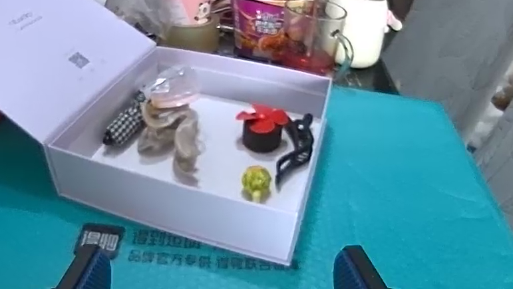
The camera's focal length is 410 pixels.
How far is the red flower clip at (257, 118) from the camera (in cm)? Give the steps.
Physical span ≈ 5.1 cm
Endpoints: (237, 114), (285, 124)
Apparent span = sqrt((285 - 237)^2 + (124 - 114)^2) = 49 px
Distance = focal length * physical span / apparent span = 410 * 5.1 / 49 = 42.7 cm
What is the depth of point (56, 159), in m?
0.34
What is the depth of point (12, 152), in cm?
41.1
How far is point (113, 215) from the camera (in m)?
0.35
